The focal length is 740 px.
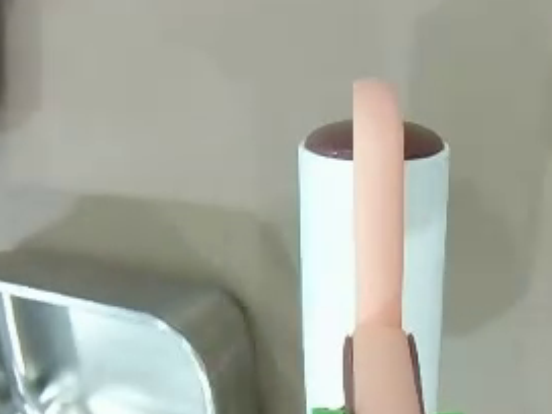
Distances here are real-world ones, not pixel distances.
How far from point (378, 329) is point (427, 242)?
3.1cm

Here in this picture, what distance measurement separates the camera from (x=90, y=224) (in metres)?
0.36

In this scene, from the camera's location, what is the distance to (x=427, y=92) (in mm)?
268

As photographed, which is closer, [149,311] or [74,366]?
[149,311]

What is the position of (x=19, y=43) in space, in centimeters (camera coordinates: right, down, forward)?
(-13.0, -8.1, 35.0)

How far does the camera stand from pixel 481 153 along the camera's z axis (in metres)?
0.27

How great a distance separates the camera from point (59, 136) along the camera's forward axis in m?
0.35

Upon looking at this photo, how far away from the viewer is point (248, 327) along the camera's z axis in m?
0.34

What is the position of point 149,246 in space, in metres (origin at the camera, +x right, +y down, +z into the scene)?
(-0.061, 0.018, 0.348)

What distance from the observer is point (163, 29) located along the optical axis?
1.019ft

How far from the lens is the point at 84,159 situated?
1.153 ft

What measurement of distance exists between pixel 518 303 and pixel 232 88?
0.476 feet

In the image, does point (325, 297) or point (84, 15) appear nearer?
point (325, 297)

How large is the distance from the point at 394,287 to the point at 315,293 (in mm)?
33

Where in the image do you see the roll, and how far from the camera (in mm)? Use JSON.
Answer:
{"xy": [327, 262], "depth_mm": 195}

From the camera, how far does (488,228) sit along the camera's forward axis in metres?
0.27

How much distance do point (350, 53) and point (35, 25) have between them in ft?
0.54

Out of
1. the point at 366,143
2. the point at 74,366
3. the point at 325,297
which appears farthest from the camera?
the point at 74,366
